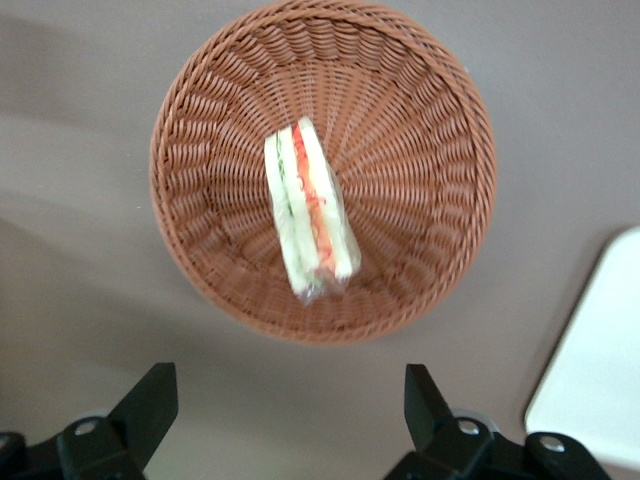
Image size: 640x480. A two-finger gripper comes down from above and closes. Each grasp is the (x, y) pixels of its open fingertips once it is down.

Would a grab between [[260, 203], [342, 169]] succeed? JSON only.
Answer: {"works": true}

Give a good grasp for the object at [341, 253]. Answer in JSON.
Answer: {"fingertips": [[271, 267], [369, 222]]}

